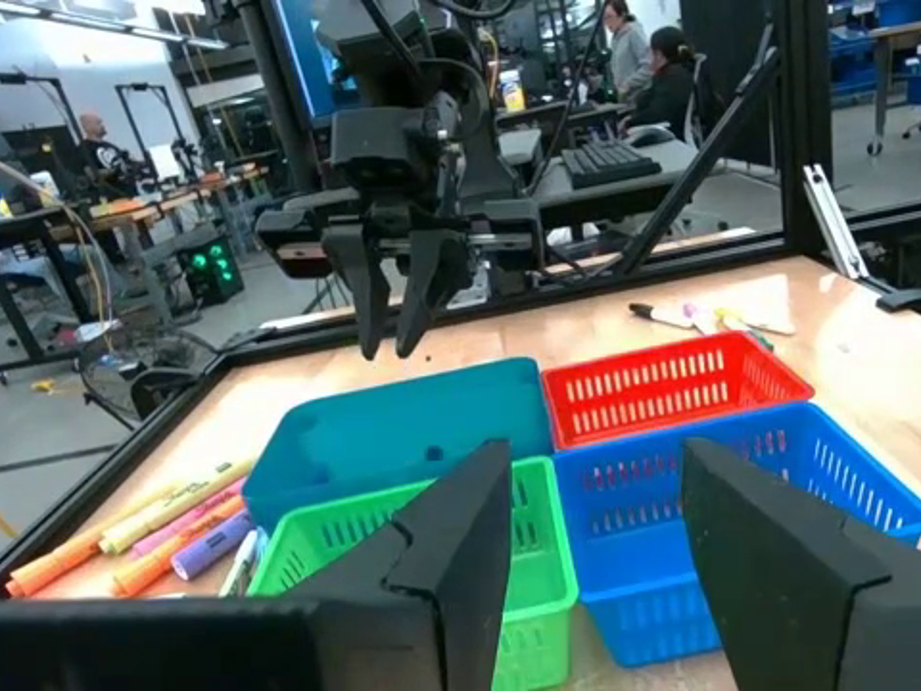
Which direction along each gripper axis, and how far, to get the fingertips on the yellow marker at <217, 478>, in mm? left by 251 millimeters, then down by 196 millimeters, then forward by 311 millimeters
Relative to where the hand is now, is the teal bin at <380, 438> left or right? left
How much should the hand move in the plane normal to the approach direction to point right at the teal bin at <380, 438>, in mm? left by 125 millimeters, then down by 164 millimeters
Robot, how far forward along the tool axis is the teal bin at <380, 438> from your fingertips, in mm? approx. 317 millimeters
